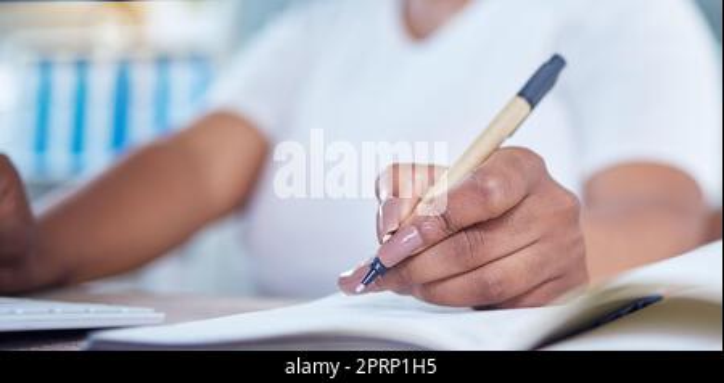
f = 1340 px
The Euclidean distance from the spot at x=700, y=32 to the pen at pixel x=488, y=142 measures 11.2 in.
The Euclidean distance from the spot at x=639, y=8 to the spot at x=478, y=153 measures 9.4 in.
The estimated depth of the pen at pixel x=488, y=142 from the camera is 21.4 in.
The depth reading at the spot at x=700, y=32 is 30.7 in.
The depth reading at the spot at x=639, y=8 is 29.0 in.
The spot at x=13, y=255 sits 28.1 in from the camera.
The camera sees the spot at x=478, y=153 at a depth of 21.2 in.
